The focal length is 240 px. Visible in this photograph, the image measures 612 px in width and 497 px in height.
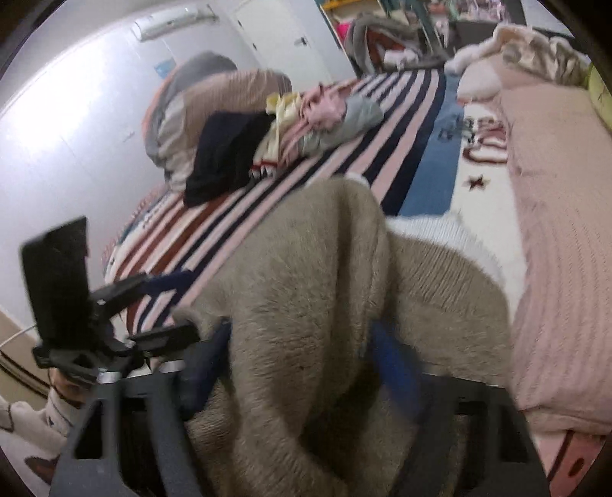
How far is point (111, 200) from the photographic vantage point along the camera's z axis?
1.632 m

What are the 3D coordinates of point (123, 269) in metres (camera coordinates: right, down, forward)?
(-0.581, 0.030, 0.612)

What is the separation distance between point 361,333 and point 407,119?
56.2cm

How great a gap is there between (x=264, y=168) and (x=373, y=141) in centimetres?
25.2

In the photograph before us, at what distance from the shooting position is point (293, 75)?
2.576m

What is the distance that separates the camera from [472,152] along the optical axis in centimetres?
28.8

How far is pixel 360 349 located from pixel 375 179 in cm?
31.5

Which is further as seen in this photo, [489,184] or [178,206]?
[178,206]

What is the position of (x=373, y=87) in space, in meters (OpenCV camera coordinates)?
(0.299, -0.708, 0.740)

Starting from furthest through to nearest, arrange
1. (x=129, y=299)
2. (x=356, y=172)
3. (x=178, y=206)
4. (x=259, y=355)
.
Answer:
1. (x=178, y=206)
2. (x=356, y=172)
3. (x=129, y=299)
4. (x=259, y=355)

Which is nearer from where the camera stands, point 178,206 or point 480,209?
point 480,209

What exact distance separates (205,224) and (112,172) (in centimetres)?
204.0

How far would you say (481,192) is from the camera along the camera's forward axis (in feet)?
0.783

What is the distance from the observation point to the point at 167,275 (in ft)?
0.690

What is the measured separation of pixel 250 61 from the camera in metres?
2.446

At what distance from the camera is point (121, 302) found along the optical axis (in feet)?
0.568

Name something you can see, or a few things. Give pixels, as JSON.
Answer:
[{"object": "beige sweater", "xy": [306, 268]}]

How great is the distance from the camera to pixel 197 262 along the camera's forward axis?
41.6 centimetres
